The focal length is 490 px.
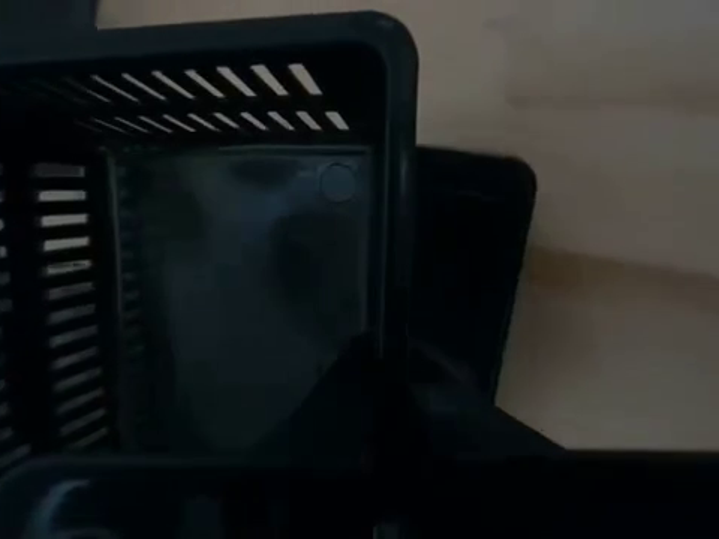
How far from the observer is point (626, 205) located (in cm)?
16.1

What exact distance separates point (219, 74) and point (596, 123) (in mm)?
122

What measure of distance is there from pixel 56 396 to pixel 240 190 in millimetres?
91

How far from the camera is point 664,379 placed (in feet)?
0.54

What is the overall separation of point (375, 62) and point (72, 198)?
0.12 metres

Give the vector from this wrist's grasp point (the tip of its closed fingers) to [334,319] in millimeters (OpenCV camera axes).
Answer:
(-14, -4, 47)

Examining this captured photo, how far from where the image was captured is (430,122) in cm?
19.3

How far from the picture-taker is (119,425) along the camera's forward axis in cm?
17.0

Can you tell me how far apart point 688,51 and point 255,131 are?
0.13 m

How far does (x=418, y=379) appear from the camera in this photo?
0.264ft

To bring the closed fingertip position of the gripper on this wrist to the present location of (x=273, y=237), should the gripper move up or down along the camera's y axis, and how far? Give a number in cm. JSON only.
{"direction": "up", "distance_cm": 3.1}

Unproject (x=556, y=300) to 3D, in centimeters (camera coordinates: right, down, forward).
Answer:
(7.2, 1.1, 17.9)

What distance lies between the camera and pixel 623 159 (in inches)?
6.26

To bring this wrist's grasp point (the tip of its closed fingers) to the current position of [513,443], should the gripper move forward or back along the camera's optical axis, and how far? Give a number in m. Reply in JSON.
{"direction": "back", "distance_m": 0.049}

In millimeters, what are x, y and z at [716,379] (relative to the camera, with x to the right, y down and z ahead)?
(114, 35, 157)

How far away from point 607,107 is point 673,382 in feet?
0.31

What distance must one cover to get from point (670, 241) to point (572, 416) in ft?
0.24

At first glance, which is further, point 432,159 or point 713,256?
point 432,159

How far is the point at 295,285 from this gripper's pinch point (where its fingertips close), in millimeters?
58

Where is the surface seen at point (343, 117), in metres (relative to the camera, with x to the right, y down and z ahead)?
(-0.004, -0.041, 0.130)

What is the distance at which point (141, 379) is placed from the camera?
6.77 inches

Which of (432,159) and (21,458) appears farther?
(432,159)

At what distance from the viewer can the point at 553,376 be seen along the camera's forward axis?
0.19 meters

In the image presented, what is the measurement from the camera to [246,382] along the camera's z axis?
0.543 ft
